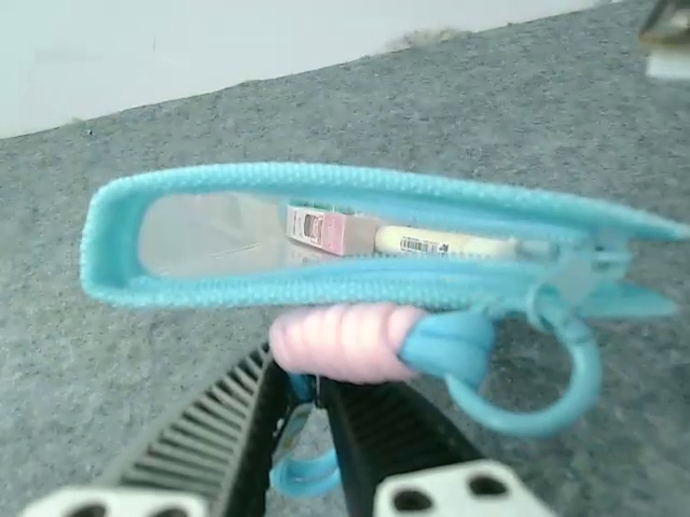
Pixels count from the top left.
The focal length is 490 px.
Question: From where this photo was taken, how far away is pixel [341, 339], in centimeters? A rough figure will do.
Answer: 9 cm

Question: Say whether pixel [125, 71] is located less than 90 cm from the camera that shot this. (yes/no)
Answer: Yes

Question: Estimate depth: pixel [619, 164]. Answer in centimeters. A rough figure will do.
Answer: 31 cm

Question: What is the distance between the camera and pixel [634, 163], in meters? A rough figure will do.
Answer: 0.30 m

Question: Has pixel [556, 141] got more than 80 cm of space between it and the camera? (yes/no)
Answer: No

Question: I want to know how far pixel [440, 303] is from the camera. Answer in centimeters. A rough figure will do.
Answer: 9 cm

